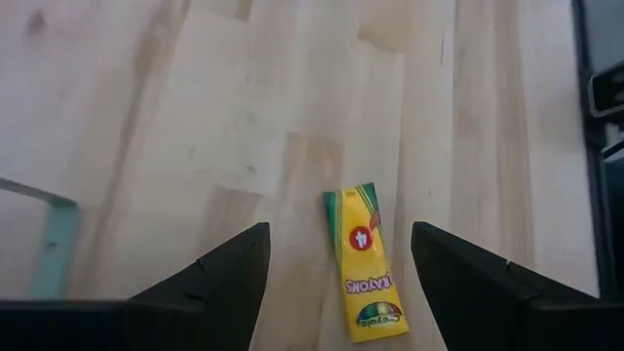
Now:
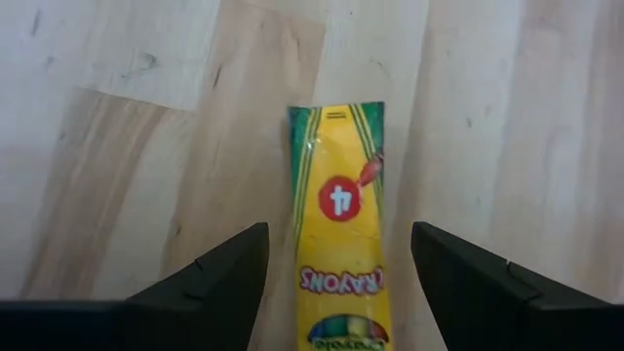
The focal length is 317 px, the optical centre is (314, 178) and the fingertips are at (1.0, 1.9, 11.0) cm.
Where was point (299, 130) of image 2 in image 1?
[331, 204]
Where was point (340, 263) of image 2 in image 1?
[367, 273]
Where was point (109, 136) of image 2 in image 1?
[230, 212]
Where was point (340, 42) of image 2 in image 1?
[353, 153]
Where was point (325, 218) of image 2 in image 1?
[355, 250]
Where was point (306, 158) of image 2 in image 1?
[338, 218]
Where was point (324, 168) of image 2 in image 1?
[349, 223]
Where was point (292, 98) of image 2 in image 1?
[327, 187]
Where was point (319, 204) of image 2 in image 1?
[350, 242]
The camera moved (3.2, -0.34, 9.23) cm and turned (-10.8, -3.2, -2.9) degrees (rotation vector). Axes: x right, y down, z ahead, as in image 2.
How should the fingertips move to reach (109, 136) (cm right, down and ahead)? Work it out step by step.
In image 1: (230, 212)
Lens distortion: small
Without the rotation = (230, 212) rotated by (10.8, 3.2, 2.9) degrees = (249, 148)
Shift in x = 249 − 109 = 140 px
Pixels from centre = 249 − 314 = -65 px
Depth = (focal length × move right − pixels from centre × move ahead) / shift = (317 × 3.2 − (-65) × 9.23) / 140 = (1014.4 − (-599.95)) / 140 = 1614.35 / 140 = 11.5 cm
Right of the camera = (x − centre x) × depth / focal length = (109 − 314) × 11.5 / 317 = -7.4 cm
Down from the camera = (y − centre y) × depth / focal length = (136 − 178) × 11.5 / 317 = -1.5 cm
From the fingertips = (right, down, depth) − fingertips = (-7.4, -1.5, 11.5) − (1.0, 1.9, 11.0) = (-8.4, -3.4, 0.5) cm
Is that point where the fingertips would close? no
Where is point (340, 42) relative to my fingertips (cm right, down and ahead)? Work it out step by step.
In image 1: (353, 153)
Lens distortion: small
Without the rotation = (353, 153) rotated by (10.8, 3.2, 2.9) degrees = (376, 93)
Shift in y = 93 − 42 = 51 px
Pixels from centre = 93 − 178 = -85 px
Depth = (focal length × move down − pixels from centre × move ahead) / shift = (317 × (-0.34) − (-85) × 9.23) / 51 = (-107.78 − (-784.55)) / 51 = 676.77 / 51 = 13.3 cm
Right of the camera = (x − centre x) × depth / focal length = (340 − 314) × 13.3 / 317 = 1.1 cm
Down from the camera = (y − centre y) × depth / focal length = (42 − 178) × 13.3 / 317 = -5.7 cm
From the fingertips = (right, down, depth) − fingertips = (1.1, -5.7, 13.3) − (1.0, 1.9, 11.0) = (0.1, -7.6, 2.3) cm
Is that point where the fingertips would close? no
